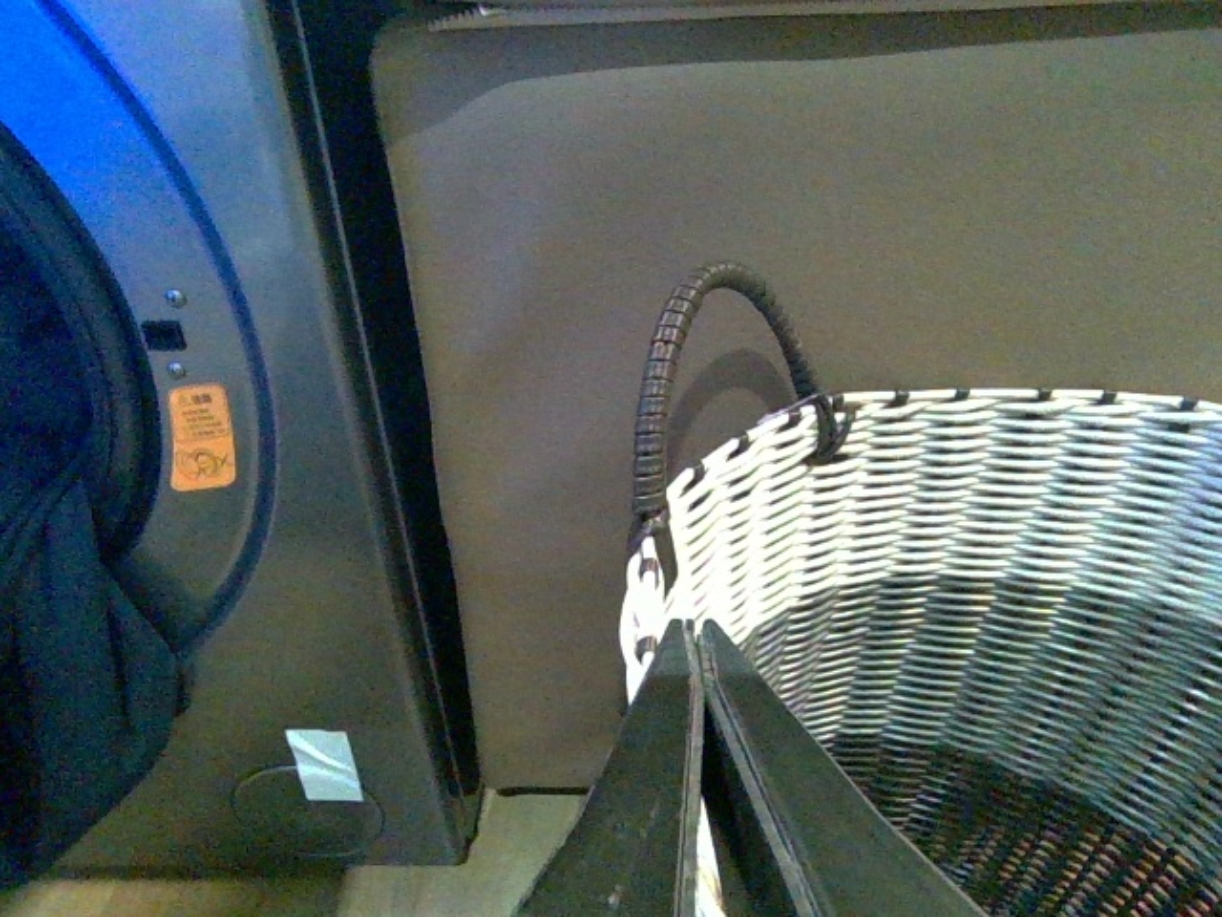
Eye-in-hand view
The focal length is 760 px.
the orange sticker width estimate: 3.6 cm
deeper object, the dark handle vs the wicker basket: the wicker basket
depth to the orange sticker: 41.0 cm
